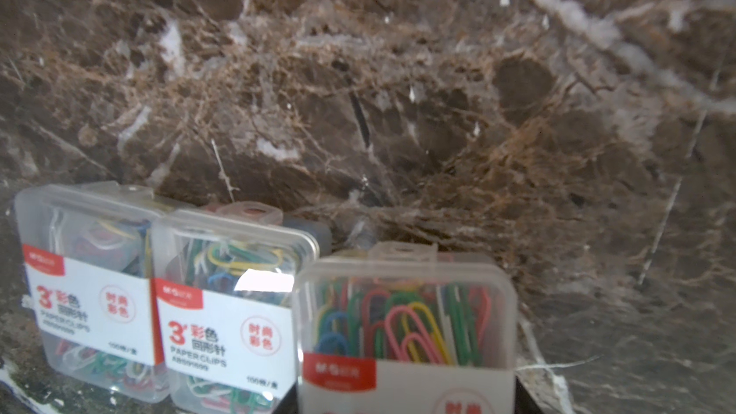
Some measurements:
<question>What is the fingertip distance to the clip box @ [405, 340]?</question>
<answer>roughly 0.040 m</answer>
